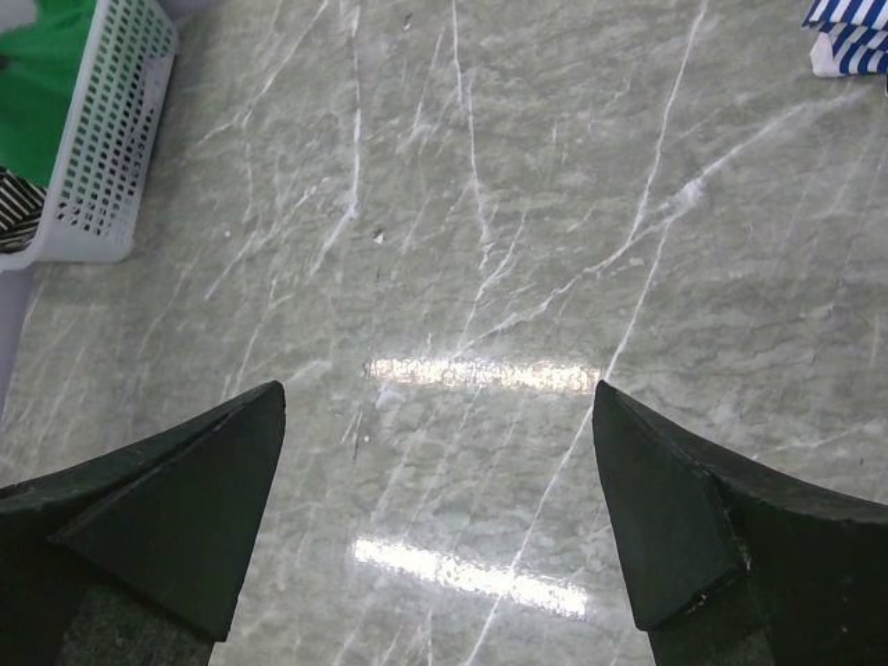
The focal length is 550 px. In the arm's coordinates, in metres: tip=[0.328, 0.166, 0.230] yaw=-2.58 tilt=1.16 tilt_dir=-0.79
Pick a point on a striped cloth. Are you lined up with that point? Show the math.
Striped cloth: at (852, 40)
Spot straight below the gripper: (605, 433)
Gap right in the image ≈ 0.151 m
Gap up in the image ≈ 0.202 m
Image right, in the arm's axes = (cos(yaw), sin(yaw)) = (cos(-2.58), sin(-2.58)) = (-0.846, -0.533)
Image up, in the arm's axes = (-sin(yaw), cos(yaw)) = (0.533, -0.846)
Move = gap right × image right + gap up × image up = 0.151 × (-0.846, -0.533) + 0.202 × (0.533, -0.846) = (-0.020, -0.251) m
New position = tip + move = (0.328, 0.166) + (-0.020, -0.251) = (0.308, -0.085) m
Distance to move = √((-0.020)² + (-0.251)²) = 0.252 m
Lined up (within 0.02 m)? 0.252 ≥ 0.02, so no
